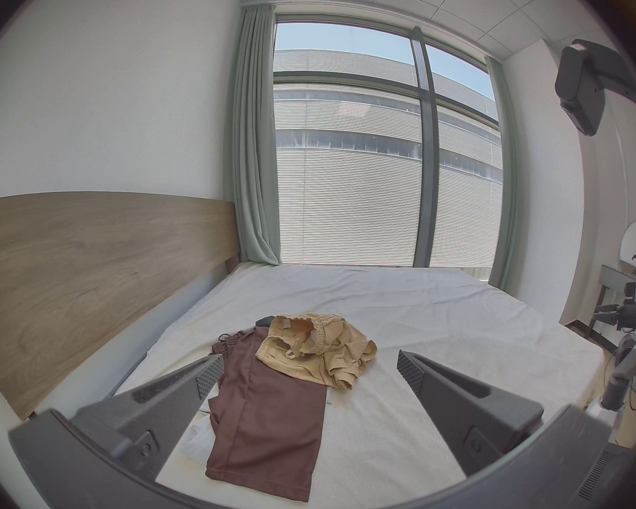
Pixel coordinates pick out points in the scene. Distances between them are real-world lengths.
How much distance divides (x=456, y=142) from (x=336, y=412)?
2207 millimetres

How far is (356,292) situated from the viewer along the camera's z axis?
39.14 inches

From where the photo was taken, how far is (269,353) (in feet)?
1.398

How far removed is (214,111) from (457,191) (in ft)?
6.844

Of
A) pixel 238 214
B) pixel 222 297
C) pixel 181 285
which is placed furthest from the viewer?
pixel 238 214

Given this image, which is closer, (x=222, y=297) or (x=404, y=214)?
(x=222, y=297)

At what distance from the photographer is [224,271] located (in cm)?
118.1

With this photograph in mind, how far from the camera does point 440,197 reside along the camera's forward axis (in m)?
1.492

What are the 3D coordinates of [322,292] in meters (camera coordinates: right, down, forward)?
(0.024, 0.197, 0.978)

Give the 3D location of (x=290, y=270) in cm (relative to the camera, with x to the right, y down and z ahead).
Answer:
(-19.3, 11.2, 132.1)

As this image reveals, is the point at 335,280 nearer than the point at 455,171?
Yes

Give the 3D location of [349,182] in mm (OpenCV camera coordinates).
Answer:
(260, -591, 1498)

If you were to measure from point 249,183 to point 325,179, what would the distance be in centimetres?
60.0

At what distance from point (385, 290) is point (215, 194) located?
47.99 inches

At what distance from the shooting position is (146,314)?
1.473ft

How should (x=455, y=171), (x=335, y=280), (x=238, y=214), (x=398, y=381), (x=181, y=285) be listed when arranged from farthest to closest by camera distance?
(x=455, y=171) → (x=238, y=214) → (x=335, y=280) → (x=181, y=285) → (x=398, y=381)

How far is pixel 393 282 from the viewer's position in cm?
117.0

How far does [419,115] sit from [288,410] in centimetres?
224.2

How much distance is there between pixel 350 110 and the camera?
1377mm

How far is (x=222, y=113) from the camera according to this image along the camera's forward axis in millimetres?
1075

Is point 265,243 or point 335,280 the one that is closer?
point 335,280

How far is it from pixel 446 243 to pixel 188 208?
78.33 inches

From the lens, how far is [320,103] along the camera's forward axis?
134.1cm
